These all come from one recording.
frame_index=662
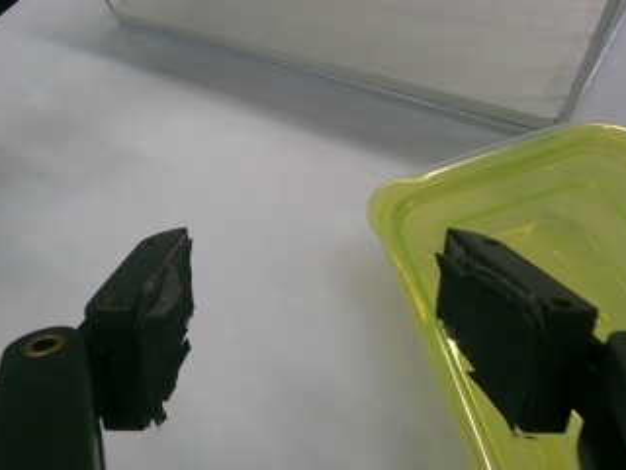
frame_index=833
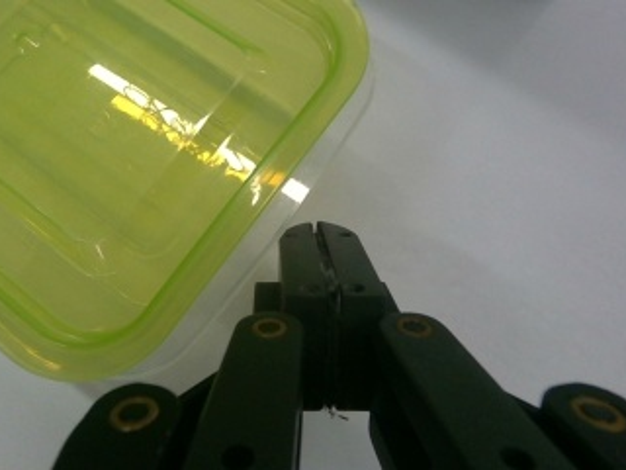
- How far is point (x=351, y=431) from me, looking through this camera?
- Approx. 131 millimeters
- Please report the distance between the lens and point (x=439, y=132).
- Approx. 154 millimeters
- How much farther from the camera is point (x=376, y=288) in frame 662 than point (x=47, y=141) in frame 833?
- 80 millimeters
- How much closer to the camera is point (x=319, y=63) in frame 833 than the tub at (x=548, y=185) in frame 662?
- 25 millimeters
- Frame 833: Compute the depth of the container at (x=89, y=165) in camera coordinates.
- Approx. 138 millimeters
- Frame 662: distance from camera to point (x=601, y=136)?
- Approx. 179 millimeters
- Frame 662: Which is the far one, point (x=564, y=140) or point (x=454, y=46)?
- Point (x=454, y=46)
